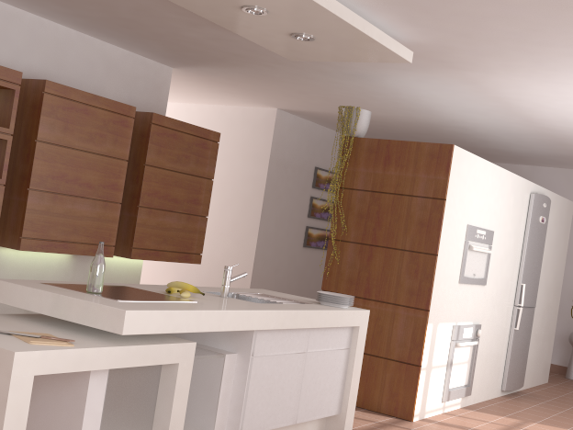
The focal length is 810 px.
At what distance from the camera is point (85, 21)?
599 cm

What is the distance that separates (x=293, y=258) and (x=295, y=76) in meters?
3.02

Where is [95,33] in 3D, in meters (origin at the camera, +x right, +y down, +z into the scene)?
(-1.47, -1.40, 6.36)

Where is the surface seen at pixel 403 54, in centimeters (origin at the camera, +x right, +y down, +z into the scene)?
(71, -98, 496)

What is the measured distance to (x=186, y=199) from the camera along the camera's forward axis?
7110 mm

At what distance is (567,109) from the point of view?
6.42 m

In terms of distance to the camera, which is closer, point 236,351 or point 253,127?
point 236,351

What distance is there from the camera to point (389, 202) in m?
6.01

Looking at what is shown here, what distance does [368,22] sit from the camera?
4551 mm

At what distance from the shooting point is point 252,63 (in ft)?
21.5

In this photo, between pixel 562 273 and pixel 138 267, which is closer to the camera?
pixel 138 267

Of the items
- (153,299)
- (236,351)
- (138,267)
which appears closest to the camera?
(153,299)

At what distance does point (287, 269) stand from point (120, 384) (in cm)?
586

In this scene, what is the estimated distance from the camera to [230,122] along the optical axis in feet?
29.7

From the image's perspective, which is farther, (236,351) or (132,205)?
(132,205)

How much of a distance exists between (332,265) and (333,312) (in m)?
1.56

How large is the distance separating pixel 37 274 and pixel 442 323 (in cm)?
311

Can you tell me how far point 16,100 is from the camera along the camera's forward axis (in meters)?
5.54

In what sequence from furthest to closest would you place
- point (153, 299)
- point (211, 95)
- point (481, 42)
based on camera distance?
point (211, 95) → point (481, 42) → point (153, 299)

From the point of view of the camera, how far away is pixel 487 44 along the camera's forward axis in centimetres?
488

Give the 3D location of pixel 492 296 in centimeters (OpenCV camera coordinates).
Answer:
(176, 70, 690)

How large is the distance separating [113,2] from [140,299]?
241 cm

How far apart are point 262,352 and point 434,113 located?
4.04 meters
